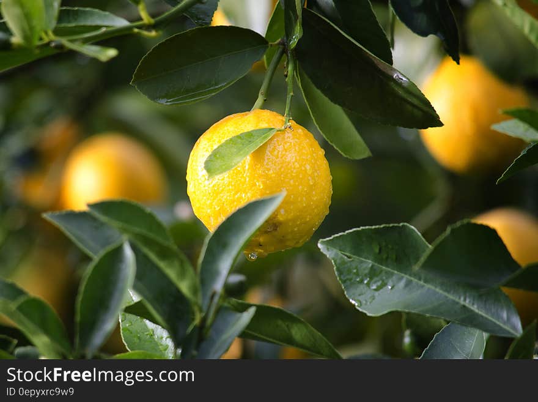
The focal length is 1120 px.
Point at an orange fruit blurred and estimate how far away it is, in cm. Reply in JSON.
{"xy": [471, 117], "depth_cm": 75.8}
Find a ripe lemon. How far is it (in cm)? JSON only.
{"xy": [263, 180], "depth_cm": 46.5}
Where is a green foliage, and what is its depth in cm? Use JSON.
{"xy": [236, 150], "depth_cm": 45.3}
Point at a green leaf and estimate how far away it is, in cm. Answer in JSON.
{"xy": [410, 286], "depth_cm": 47.1}
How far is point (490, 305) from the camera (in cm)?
46.5
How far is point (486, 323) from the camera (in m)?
0.461
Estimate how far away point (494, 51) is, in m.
0.753
